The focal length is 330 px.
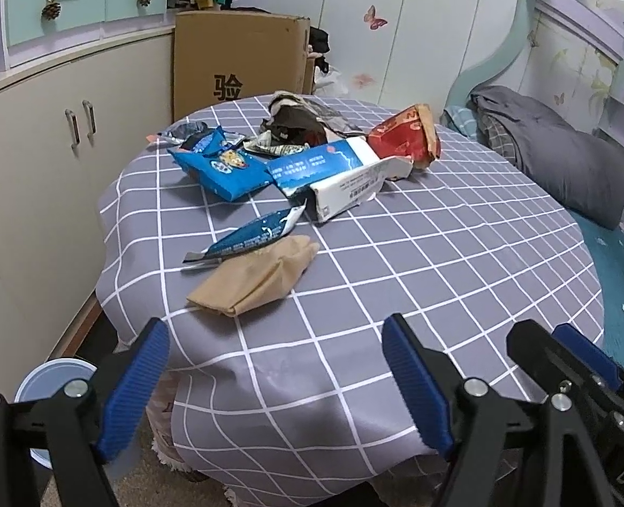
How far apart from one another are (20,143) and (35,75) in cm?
15.0

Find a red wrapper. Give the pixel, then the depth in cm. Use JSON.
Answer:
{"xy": [405, 134], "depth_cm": 34.4}

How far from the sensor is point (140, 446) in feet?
2.119

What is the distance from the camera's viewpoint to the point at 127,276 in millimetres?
193

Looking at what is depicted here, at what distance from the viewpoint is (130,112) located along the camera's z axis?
833 millimetres

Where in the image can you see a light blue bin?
(55,385)

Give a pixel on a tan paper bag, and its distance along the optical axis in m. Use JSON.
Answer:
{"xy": [256, 275], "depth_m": 0.163}

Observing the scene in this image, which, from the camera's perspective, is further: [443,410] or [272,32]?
[272,32]

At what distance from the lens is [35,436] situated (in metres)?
0.050

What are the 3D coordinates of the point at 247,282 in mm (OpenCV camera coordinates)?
(-32, 15, 163)

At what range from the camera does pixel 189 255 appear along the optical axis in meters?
0.203

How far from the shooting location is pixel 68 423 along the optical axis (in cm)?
5.3

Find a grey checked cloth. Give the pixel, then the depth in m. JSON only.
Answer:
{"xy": [432, 262], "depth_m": 0.247}

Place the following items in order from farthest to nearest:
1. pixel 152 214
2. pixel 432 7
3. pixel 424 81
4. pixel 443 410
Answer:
pixel 424 81 → pixel 432 7 → pixel 152 214 → pixel 443 410

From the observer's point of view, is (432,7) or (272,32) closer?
(272,32)

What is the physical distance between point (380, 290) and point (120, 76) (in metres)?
0.929

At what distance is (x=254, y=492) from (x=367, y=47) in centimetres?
182.0

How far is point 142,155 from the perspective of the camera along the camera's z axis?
0.296 m

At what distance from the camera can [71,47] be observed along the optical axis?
22.65 inches

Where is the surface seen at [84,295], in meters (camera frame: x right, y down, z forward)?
(-0.678, 0.139, 0.814)

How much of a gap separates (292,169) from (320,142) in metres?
0.064

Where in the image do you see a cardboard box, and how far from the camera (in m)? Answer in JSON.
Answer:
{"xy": [240, 59], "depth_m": 0.944}

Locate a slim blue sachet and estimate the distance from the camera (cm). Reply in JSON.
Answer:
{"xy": [250, 234], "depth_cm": 21.2}
